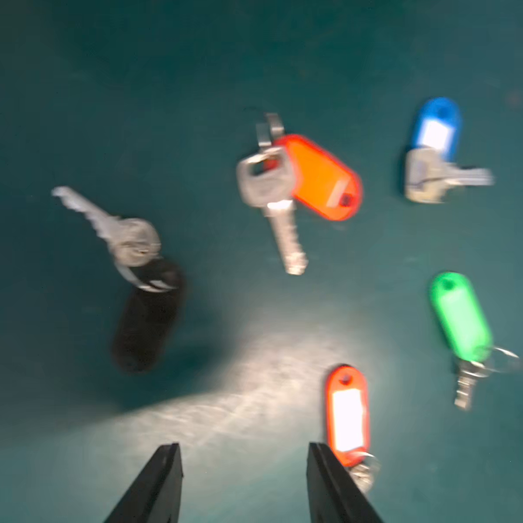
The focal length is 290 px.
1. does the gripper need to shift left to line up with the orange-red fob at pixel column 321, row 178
no
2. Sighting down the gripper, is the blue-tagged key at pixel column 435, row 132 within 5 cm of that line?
no
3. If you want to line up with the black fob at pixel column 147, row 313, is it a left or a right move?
left
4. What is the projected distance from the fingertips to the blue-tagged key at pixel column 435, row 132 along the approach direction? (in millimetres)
93
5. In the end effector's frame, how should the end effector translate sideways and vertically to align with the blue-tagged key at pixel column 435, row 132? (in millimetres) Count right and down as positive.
(92, -81)
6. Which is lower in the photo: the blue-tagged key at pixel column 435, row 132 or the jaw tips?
the jaw tips
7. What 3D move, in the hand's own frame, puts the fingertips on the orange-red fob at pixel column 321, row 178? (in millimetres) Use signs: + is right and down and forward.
(34, -64, 73)
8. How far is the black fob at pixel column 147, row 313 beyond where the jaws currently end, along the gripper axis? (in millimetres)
41
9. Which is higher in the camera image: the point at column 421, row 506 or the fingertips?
the fingertips
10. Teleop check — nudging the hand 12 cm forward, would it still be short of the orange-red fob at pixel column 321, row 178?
no
